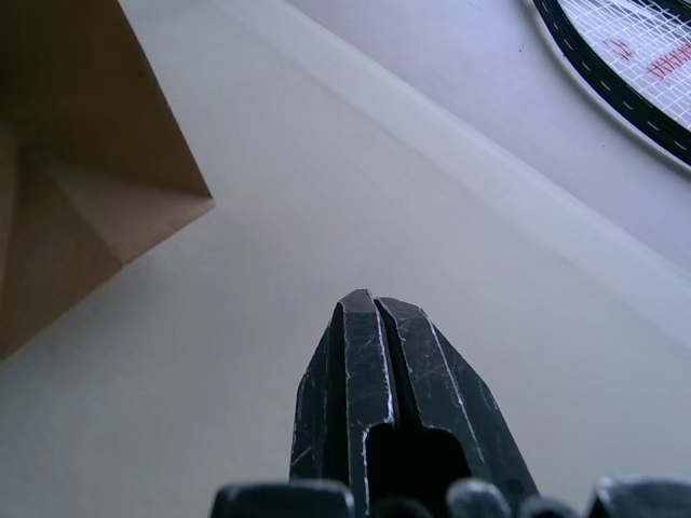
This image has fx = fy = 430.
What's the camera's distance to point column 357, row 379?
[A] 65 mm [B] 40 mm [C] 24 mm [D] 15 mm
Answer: A
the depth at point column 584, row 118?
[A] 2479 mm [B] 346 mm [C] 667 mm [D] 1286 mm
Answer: B
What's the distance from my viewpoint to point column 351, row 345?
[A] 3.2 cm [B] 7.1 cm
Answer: B
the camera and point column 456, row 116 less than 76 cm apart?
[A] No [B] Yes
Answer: B
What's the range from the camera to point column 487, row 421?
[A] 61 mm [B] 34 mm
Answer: A
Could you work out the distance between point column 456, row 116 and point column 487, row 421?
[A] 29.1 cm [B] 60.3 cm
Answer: A
